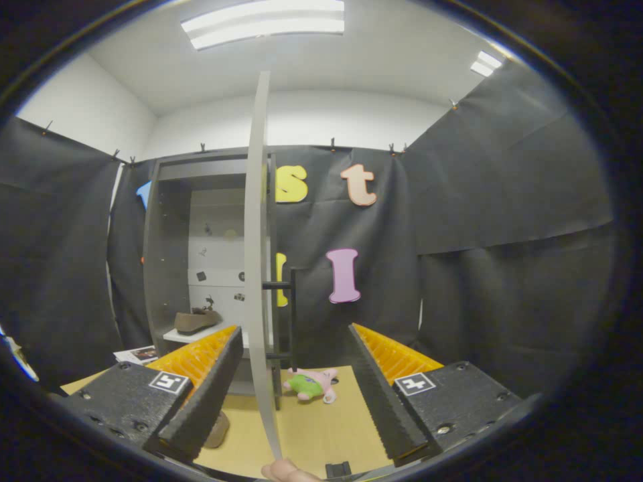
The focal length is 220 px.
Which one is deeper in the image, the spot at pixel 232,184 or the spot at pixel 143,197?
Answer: the spot at pixel 143,197
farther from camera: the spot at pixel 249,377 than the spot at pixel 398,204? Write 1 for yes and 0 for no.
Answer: 0
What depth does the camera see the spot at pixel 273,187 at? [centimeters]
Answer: approx. 59.5 centimetres
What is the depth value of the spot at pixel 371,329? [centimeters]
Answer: approx. 111.0 centimetres
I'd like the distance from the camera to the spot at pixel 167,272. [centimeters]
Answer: approx. 60.4 centimetres
